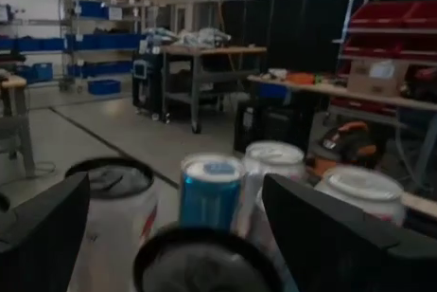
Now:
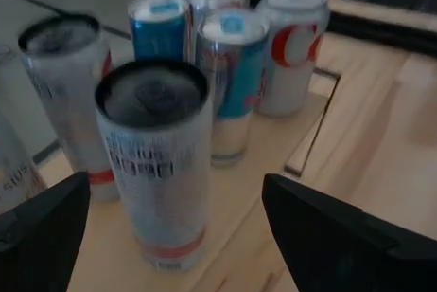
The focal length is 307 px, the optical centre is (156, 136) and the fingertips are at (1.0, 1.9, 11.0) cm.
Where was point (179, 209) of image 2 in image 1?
out of view
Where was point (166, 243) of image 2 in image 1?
out of view
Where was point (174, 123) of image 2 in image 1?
out of view
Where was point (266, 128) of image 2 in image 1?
out of view
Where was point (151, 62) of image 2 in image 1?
[205, 228]
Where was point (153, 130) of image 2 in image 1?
out of view
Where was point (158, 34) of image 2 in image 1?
[209, 194]
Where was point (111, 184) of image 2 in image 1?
out of view
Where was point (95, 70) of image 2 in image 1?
[135, 224]
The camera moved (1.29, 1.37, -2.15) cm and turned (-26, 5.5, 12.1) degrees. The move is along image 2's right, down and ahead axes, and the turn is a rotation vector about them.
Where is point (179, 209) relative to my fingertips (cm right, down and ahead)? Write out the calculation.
In image 1: out of view, so can't triangulate
Estimated depth ~ 17.3 cm
Right of the camera = (x - centre x) * depth / focal length = (179 - 156) * 17.3 / 307 = 1.3 cm
Down from the camera = (y - centre y) * depth / focal length = (209 - 136) * 17.3 / 307 = 4.1 cm
From the fingertips = (right, down, depth) - fingertips = (1.3, 4.1, 17.3) - (1.0, 1.9, 11.0) = (0.3, 2.2, 6.3) cm
Between the fingers? no
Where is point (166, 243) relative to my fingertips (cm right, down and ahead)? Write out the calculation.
In image 1: out of view, so can't triangulate
Estimated depth ~ 19.9 cm
Right of the camera = (x - centre x) * depth / focal length = (166 - 156) * 19.9 / 307 = 0.6 cm
Down from the camera = (y - centre y) * depth / focal length = (243 - 136) * 19.9 / 307 = 6.9 cm
From the fingertips = (right, down, depth) - fingertips = (0.6, 6.9, 19.9) - (1.0, 1.9, 11.0) = (-0.4, 5.0, 8.9) cm
Between the fingers? no
